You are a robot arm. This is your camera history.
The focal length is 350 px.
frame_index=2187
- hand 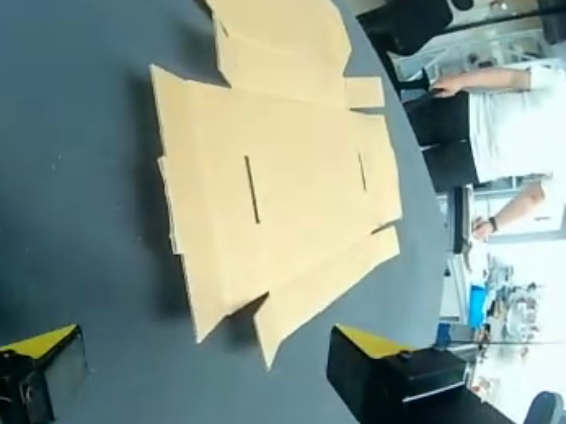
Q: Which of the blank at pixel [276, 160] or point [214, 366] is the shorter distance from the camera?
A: Point [214, 366] is in front.
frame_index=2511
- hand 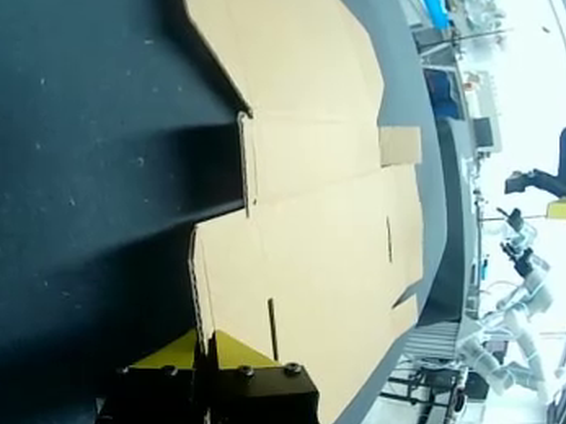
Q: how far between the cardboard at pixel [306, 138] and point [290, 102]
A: ~0.9 inches
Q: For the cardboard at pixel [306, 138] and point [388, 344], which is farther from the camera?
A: That would be point [388, 344].
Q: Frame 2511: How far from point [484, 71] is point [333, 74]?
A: Just about 176.8 inches.
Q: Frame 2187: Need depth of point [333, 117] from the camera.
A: Roughly 13.4 inches from the viewpoint.
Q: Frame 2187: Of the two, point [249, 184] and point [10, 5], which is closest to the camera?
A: Point [10, 5], by the look of it.
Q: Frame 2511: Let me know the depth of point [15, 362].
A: Depth: 2.8 inches.
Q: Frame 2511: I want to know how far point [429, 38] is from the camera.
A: 137.7 inches, roughly.
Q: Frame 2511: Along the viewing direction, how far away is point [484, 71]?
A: Point [484, 71] sits about 138.6 inches away.
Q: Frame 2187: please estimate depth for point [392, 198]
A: Depth: 17.2 inches.
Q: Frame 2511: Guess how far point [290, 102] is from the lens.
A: Close to 7.2 inches.
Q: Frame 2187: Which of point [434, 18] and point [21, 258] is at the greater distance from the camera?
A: My answer is point [434, 18].
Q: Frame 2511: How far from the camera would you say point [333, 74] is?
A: Roughly 9.2 inches.
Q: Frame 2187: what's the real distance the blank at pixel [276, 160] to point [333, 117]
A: Looks like 4.8 inches.
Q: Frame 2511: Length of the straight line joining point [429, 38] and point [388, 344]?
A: 166.6 inches
